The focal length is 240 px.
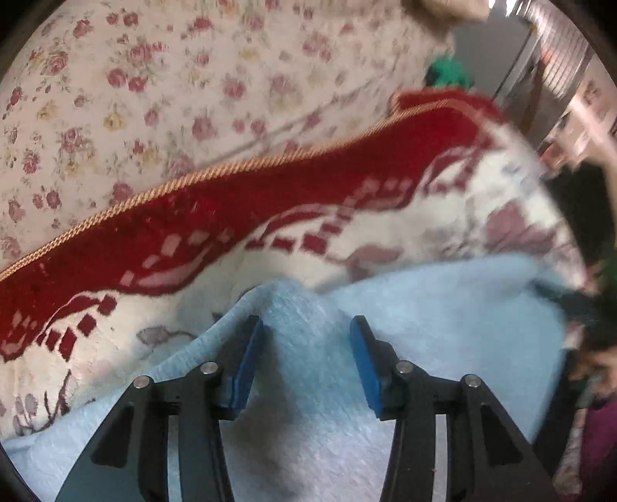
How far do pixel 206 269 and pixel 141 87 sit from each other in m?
0.214

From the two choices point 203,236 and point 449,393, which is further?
point 203,236

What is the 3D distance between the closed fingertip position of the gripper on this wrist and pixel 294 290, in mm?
20

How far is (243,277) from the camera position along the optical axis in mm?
196

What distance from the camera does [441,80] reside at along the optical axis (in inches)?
14.30

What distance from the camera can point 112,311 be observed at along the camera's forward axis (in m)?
0.159

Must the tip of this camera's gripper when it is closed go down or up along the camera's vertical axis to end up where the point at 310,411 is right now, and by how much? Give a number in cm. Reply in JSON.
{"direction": "down", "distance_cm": 4.0}

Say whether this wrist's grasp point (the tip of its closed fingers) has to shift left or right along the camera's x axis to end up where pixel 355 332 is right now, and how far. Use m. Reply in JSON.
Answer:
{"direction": "right", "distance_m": 0.024}

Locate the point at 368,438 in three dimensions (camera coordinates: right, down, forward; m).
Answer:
(0.030, 0.087, 0.088)

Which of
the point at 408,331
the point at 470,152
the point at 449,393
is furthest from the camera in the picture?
the point at 470,152

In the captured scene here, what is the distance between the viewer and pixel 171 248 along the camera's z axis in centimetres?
21.2

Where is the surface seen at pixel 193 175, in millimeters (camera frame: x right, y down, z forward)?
(-128, -96, 236)

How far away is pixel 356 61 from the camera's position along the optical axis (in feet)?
0.916

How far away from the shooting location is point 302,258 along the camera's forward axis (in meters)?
0.223

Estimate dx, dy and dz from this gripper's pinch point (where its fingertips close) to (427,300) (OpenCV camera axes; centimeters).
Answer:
(8.6, -0.6, 2.2)

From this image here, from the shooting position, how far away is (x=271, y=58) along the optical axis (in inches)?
8.66

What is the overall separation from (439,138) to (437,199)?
11.0 centimetres

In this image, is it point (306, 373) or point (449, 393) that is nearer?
point (449, 393)

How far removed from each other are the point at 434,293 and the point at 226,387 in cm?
15.0

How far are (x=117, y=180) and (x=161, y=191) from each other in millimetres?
56

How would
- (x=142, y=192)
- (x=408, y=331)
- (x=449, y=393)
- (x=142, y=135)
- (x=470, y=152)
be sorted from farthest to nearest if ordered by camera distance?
(x=470, y=152) > (x=142, y=192) > (x=142, y=135) > (x=408, y=331) > (x=449, y=393)

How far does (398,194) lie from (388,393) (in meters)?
0.315

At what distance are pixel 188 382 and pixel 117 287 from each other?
0.594ft

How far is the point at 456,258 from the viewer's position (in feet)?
0.886

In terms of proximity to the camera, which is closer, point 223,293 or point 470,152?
point 223,293

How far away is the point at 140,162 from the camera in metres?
0.192

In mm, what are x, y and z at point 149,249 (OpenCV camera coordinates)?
(-162, -11, 206)
